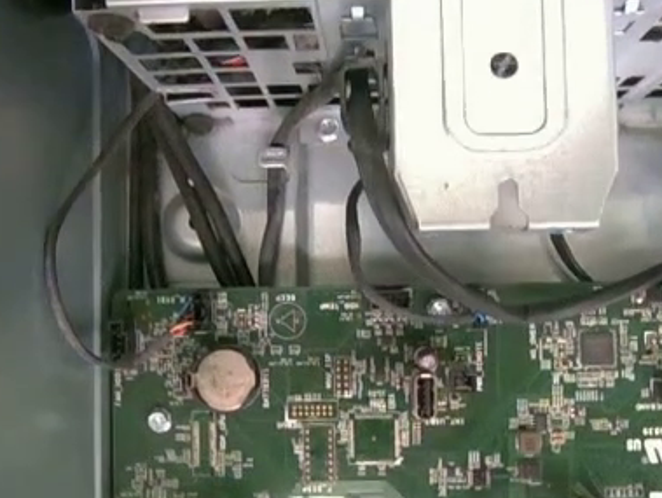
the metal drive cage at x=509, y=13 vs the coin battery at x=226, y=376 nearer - the metal drive cage
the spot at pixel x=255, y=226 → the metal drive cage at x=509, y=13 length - 12.8 centimeters
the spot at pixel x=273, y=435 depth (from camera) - 22.9 centimeters
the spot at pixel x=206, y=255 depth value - 24.5 centimeters
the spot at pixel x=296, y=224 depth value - 25.0 centimeters
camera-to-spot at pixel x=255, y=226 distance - 25.3 centimeters
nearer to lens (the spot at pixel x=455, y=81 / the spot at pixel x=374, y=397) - the spot at pixel x=455, y=81
